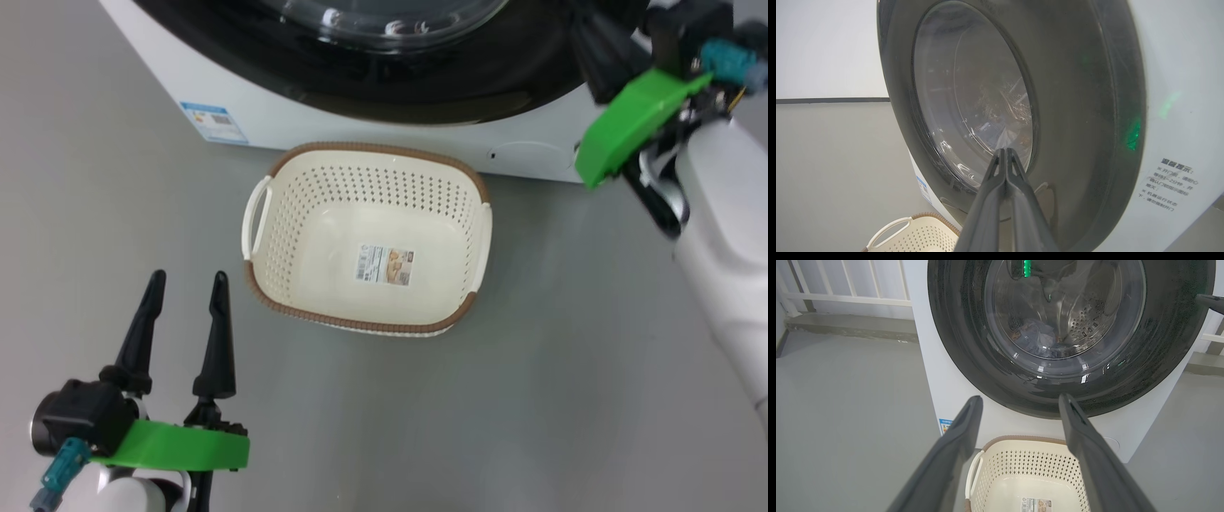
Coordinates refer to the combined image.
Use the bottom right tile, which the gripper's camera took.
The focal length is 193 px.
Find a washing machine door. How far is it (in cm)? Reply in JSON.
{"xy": [1168, 327], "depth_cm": 31.0}
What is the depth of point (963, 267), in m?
0.305
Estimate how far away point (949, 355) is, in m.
0.410
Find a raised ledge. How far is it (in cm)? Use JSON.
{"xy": [850, 326], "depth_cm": 114.5}
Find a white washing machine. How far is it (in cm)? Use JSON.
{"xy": [952, 395], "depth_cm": 46.9}
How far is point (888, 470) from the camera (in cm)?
52.0
